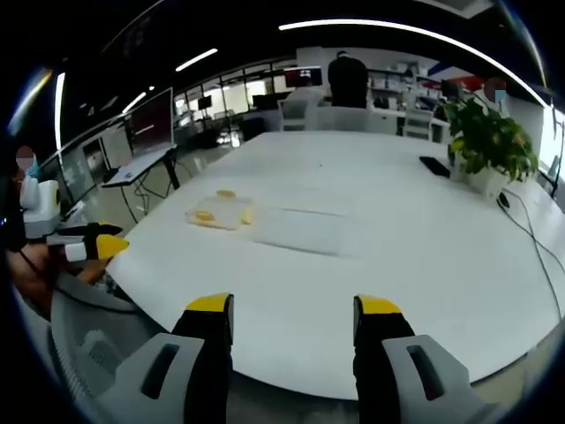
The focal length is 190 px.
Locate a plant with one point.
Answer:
(490, 146)

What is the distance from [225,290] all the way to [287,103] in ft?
8.673

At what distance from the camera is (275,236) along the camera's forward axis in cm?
34.9

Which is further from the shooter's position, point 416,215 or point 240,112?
point 240,112

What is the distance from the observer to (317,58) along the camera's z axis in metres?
4.001

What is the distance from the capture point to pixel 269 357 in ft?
0.572

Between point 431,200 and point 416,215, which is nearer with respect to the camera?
point 416,215

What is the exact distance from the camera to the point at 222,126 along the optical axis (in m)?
4.589

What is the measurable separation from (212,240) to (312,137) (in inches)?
31.52

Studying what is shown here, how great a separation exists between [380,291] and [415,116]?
3210 mm

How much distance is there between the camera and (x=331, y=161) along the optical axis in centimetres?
62.9

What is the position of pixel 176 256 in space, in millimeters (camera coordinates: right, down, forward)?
(-233, 86, 327)

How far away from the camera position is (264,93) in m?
4.668

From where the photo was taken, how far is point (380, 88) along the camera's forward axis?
3.831m

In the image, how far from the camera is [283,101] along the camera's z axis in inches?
90.53

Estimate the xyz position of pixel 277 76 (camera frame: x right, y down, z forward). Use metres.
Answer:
(-0.358, -4.087, 4.425)

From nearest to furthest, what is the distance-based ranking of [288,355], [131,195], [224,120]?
[288,355], [131,195], [224,120]

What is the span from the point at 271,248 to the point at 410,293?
0.242 meters
